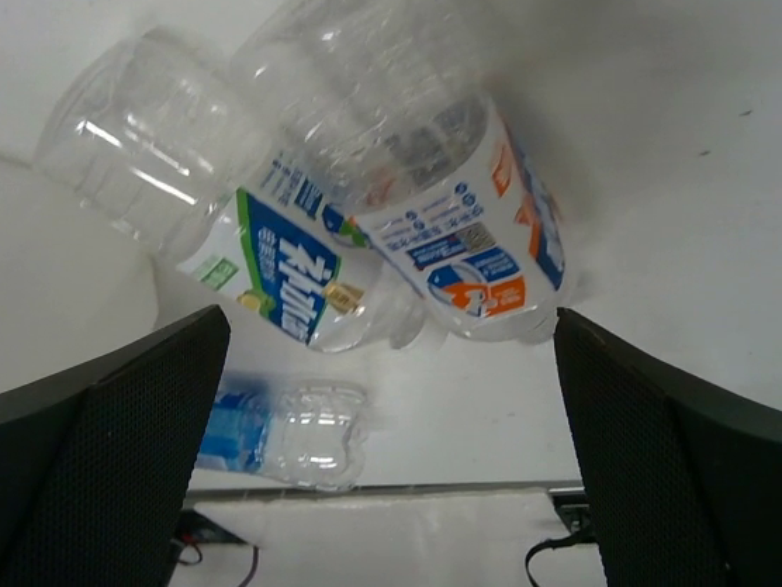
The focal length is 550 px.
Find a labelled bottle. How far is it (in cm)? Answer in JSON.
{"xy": [154, 140], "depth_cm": 24.0}
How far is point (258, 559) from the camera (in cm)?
74.0
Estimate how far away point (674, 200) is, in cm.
25.2
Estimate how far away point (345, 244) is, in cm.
23.9
